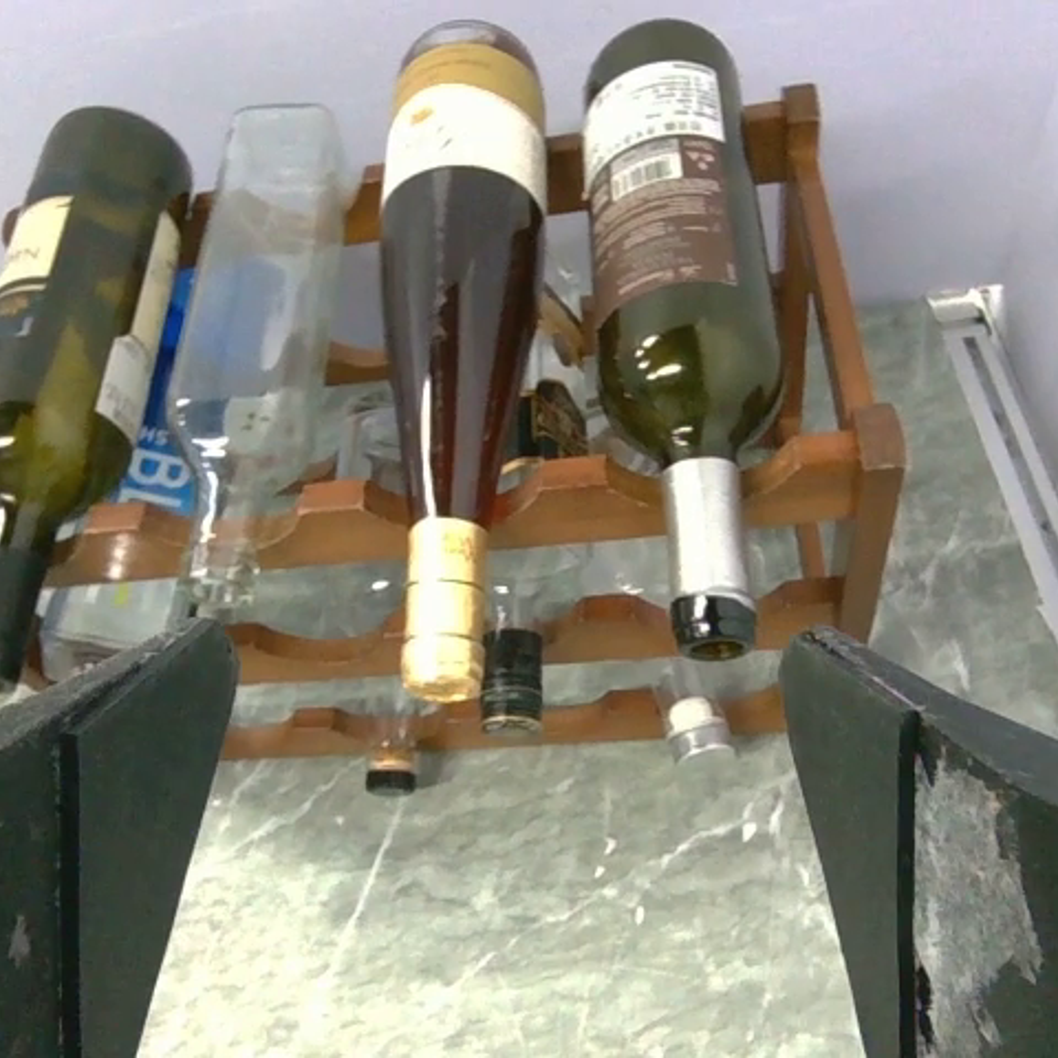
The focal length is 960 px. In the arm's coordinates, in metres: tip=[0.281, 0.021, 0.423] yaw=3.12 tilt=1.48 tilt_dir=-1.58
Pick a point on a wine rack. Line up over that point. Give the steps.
Wine rack: pixel (838, 474)
Where the gripper would land: (671, 1023)
Error right in the picture ~ 0.088 m
Error up in the picture ~ 0.146 m
Picture right, in the arm's axes = (cos(yaw), sin(yaw)) = (cos(3.12), sin(3.12)) = (-1.000, 0.022)
Picture up, in the arm's axes = (-sin(yaw), cos(yaw)) = (-0.022, -1.000)
Move = error right * picture right + error up * picture up = 0.088 * (-1.000, 0.022) + 0.146 * (-0.022, -1.000) = (-0.091, -0.144) m
Target = tip + move = (0.281, 0.021) + (-0.091, -0.144) = (0.190, -0.123) m
Length of the move = sqrt((-0.091)**2 + (-0.144)**2) = 0.170 m
Lined up before moving (within 0.02 m)? 0.170 >= 0.02, so no
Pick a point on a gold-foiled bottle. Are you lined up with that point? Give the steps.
Gold-foiled bottle: pixel (463, 287)
Where the gripper would land: (671, 1023)
Error right in the picture ~ -0.048 m
Error up in the picture ~ 0.229 m
Picture right, in the arm's axes = (cos(yaw), sin(yaw)) = (cos(3.12), sin(3.12)) = (-1.000, 0.022)
Picture up, in the arm's axes = (-sin(yaw), cos(yaw)) = (-0.022, -1.000)
Move = error right * picture right + error up * picture up = -0.048 * (-1.000, 0.022) + 0.229 * (-0.022, -1.000) = (0.043, -0.230) m
Target = tip + move = (0.281, 0.021) + (0.043, -0.230) = (0.324, -0.209) m
Length of the move = sqrt(0.043**2 + (-0.230)**2) = 0.234 m
Lined up (within 0.02 m)? 0.234 >= 0.02, so no
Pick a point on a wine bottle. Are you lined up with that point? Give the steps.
Wine bottle: pixel (671, 265)
Where the gripper would land: (671, 1023)
Error right in the picture ~ 0.034 m
Error up in the picture ~ 0.219 m
Picture right, in the arm's axes = (cos(yaw), sin(yaw)) = (cos(3.12), sin(3.12)) = (-1.000, 0.022)
Picture up, in the arm's axes = (-sin(yaw), cos(yaw)) = (-0.022, -1.000)
Move = error right * picture right + error up * picture up = 0.034 * (-1.000, 0.022) + 0.219 * (-0.022, -1.000) = (-0.039, -0.218) m
Target = tip + move = (0.281, 0.021) + (-0.039, -0.218) = (0.242, -0.197) m
Length of the move = sqrt((-0.039)**2 + (-0.218)**2) = 0.221 m
Lined up (within 0.02 m)? 0.221 >= 0.02, so no
